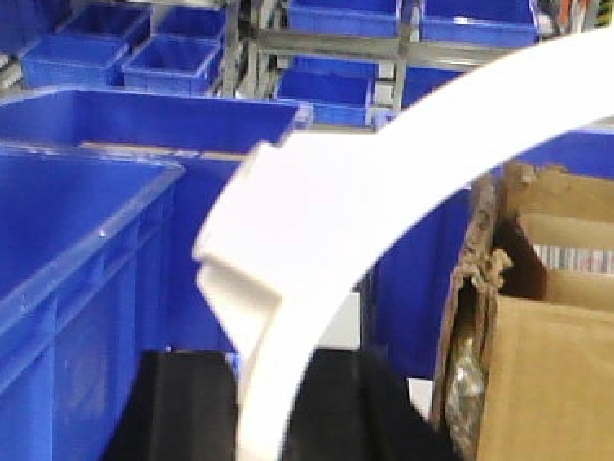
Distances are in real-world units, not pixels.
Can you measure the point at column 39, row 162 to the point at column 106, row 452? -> approx. 55.7 cm
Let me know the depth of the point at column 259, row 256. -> approx. 10.0 cm
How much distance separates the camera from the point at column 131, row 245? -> approx. 48.3 cm
